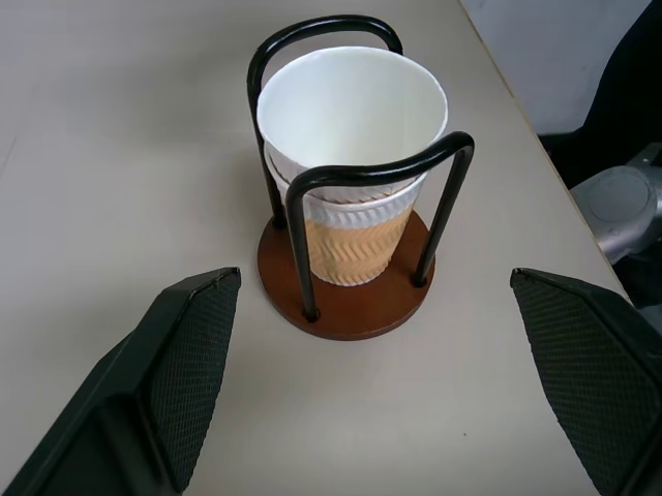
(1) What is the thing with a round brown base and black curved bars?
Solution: It is a holder with paper cups stacked in it.
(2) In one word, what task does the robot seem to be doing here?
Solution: Grasping
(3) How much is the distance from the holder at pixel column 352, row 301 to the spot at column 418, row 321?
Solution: 0.037 metres
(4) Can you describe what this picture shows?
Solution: Two dark gripper fingers reach over a pale tabletop toward white paper cups, one with a tan band, standing in a rack with black bars and a round brown base.
